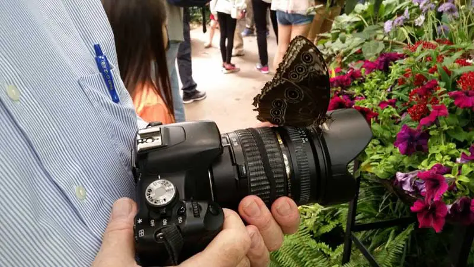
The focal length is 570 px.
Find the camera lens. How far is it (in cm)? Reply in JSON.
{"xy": [290, 162], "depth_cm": 53.1}
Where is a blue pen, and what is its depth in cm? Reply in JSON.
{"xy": [105, 72], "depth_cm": 51.9}
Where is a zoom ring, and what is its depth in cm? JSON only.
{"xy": [301, 164], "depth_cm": 53.0}
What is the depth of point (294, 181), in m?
0.53
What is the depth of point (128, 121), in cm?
53.5
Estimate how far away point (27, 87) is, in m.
0.44
